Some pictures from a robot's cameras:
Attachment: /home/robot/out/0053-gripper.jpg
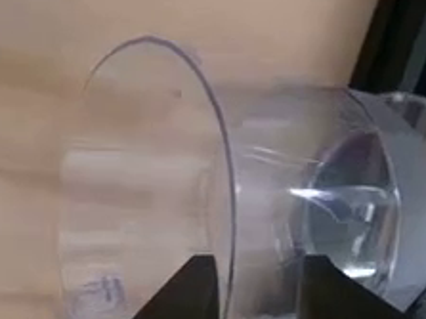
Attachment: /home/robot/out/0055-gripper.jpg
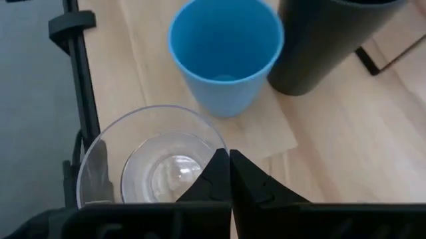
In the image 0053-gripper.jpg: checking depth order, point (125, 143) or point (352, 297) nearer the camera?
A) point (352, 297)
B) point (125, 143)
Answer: A) point (352, 297)
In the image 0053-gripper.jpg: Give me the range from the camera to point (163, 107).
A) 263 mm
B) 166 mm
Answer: B) 166 mm
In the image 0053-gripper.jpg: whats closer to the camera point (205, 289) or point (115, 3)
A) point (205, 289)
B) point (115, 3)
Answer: A) point (205, 289)
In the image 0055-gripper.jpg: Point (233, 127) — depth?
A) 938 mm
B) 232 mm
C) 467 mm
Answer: B) 232 mm
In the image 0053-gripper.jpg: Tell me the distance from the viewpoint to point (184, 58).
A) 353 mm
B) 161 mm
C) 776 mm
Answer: B) 161 mm
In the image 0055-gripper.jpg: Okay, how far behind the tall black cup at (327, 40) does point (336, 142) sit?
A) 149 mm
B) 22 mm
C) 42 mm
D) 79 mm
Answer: D) 79 mm
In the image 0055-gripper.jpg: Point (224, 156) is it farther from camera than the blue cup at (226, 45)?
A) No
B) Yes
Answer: A) No
